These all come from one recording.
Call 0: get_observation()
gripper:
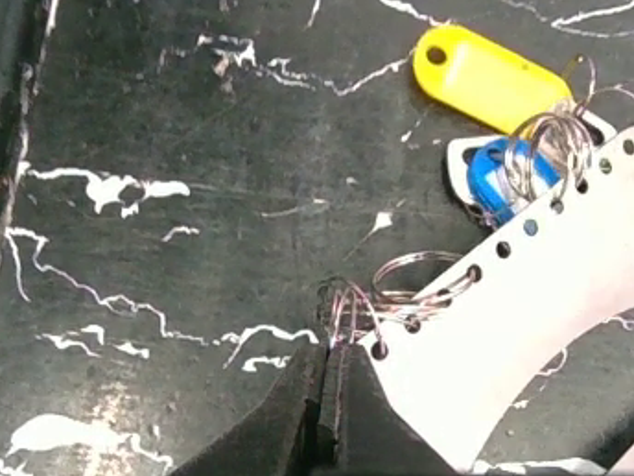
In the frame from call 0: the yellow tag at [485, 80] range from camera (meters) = 0.22
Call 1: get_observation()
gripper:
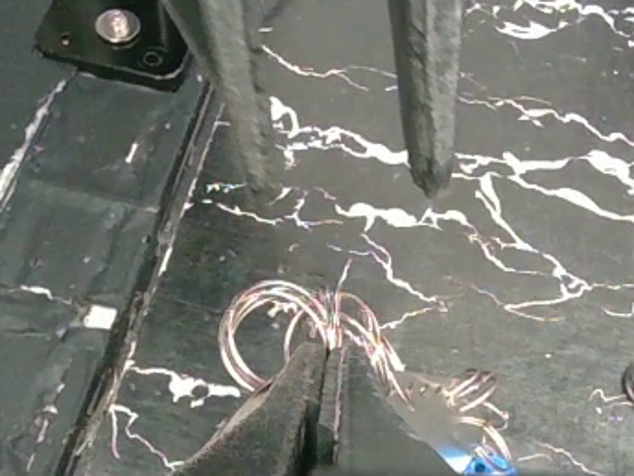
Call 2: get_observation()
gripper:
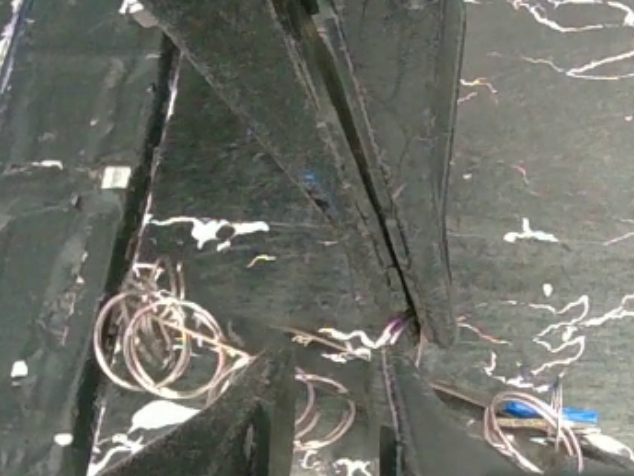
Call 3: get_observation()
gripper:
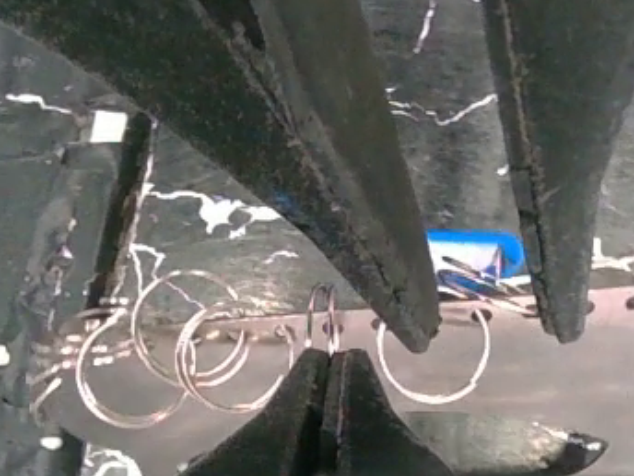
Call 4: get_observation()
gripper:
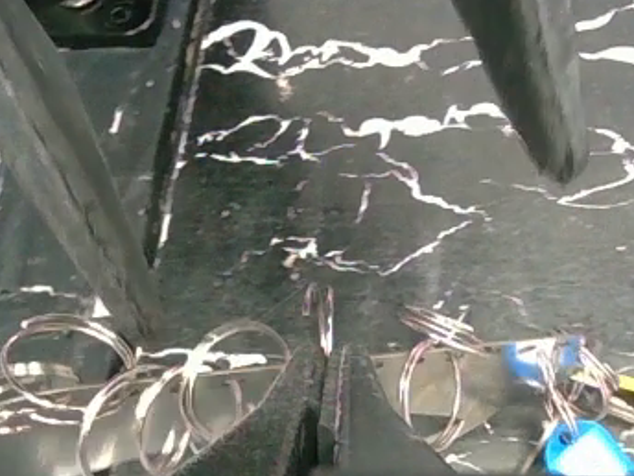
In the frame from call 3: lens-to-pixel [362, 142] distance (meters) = 0.11
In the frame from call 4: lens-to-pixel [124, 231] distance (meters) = 0.14
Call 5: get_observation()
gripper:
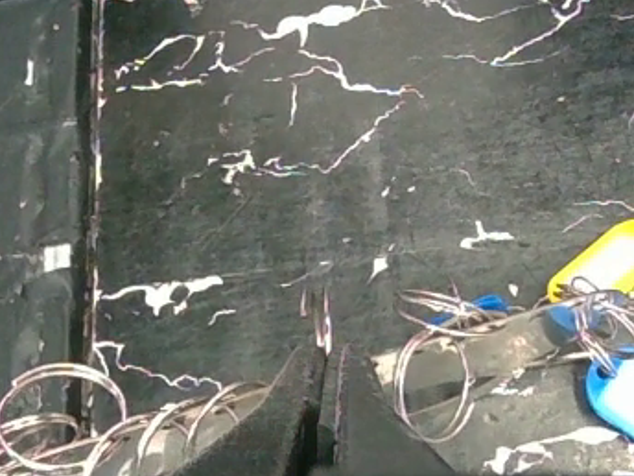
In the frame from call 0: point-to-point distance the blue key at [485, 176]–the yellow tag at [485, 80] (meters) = 0.03
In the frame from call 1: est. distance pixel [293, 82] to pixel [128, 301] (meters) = 0.13
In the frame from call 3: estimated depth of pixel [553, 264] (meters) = 0.10
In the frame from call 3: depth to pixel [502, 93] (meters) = 0.08
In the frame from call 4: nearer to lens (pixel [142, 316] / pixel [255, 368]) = pixel [142, 316]
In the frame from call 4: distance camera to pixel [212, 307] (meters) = 0.28
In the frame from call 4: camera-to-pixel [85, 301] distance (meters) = 0.29
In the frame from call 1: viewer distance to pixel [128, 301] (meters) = 0.33
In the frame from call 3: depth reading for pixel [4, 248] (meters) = 0.24
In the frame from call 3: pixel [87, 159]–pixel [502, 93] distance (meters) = 0.18
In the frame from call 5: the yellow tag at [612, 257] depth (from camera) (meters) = 0.24
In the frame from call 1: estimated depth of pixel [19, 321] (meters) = 0.32
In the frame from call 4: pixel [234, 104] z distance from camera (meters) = 0.32
